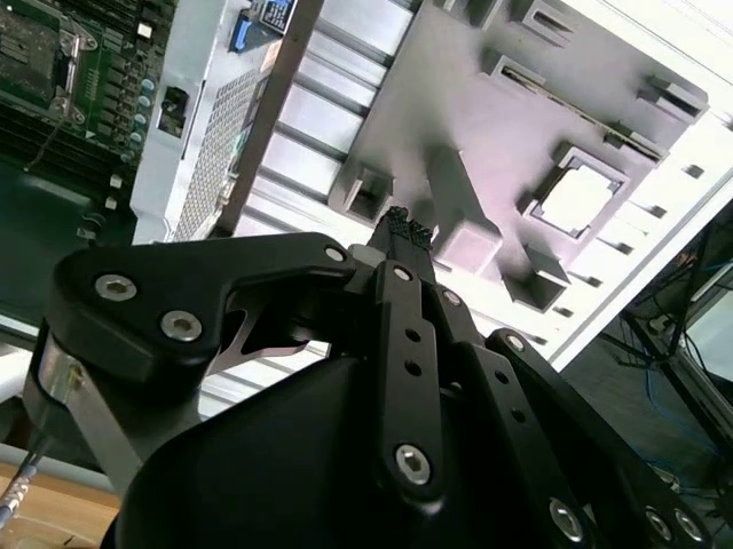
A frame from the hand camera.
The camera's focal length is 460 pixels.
depth reading for point (675, 368) - 1073mm
point (195, 247) z-depth - 92mm
point (499, 388) to point (331, 161) dist - 304mm
point (612, 391) vs point (112, 286) farther - Point (612, 391)
depth of point (724, 235) - 1268mm
